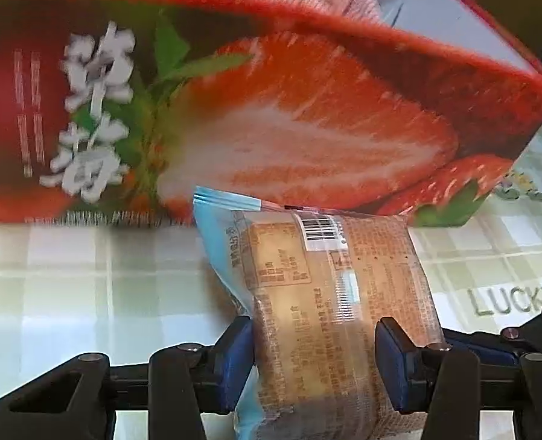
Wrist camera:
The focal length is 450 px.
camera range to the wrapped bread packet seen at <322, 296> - 154 mm
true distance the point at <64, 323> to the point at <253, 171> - 113 mm
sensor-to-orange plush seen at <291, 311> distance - can't see any orange plush
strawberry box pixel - <261, 115>
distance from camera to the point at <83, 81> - 156 mm
